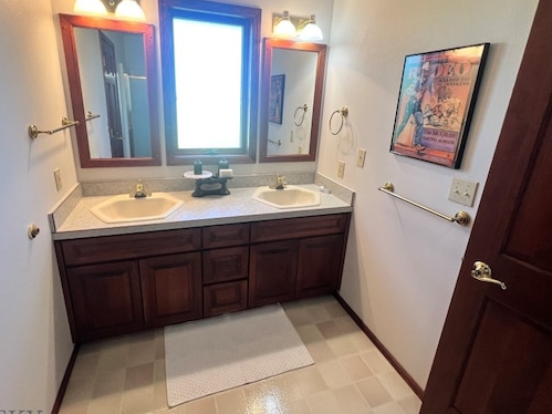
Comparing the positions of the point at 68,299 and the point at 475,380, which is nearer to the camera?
the point at 475,380

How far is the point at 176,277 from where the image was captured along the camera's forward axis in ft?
6.01

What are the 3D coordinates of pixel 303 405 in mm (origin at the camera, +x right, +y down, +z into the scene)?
(139, 1049, 1614)

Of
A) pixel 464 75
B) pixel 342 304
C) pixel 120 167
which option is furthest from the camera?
pixel 342 304

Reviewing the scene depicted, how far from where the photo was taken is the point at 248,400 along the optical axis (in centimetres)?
161

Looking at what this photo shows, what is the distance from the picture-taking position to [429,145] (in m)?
1.43

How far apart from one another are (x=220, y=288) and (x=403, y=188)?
1341mm

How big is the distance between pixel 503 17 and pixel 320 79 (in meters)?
1.28

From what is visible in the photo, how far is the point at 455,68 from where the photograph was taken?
4.10ft

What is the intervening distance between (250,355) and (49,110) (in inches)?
73.0

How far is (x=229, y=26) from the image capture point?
190 cm

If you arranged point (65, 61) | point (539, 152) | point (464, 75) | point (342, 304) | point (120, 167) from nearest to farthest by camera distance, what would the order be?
point (539, 152)
point (464, 75)
point (65, 61)
point (120, 167)
point (342, 304)

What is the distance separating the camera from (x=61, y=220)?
154 centimetres

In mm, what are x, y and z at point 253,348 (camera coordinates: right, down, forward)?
(-154, 902, 1908)

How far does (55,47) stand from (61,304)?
1.51m

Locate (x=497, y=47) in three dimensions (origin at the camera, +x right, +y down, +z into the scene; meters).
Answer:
(0.87, -0.64, 1.11)

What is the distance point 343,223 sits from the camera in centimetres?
215

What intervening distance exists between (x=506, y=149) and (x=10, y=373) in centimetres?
197

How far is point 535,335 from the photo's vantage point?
3.47ft

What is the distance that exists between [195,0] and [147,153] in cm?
109

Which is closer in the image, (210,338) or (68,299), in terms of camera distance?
(68,299)

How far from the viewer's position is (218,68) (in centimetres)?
197

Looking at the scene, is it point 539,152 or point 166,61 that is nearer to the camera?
point 539,152
